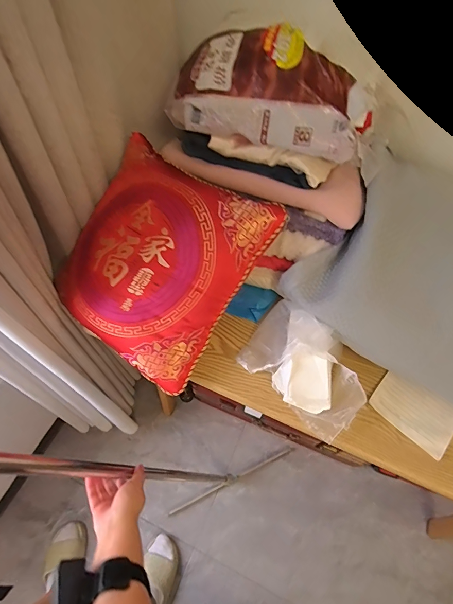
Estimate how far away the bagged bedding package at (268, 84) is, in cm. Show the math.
Opposite edges: (179, 71), (372, 113)
Physical size ≈ 33.1 cm
Size in pixels = √((372 − 179)² + (113 − 71)²) = 198 px
Focal length ≈ 340 px
Distance = focal length × physical size / size in pixels = 340 × 33.1 / 198 = 56.8 cm
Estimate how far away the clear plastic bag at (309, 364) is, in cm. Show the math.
Opposite edges: (260, 323), (356, 415)
Physical size ≈ 25.2 cm
Size in pixels = √((356 − 260)² + (415 − 323)²) = 133 px
Distance = focal length × physical size / size in pixels = 340 × 25.2 / 133 = 64.4 cm
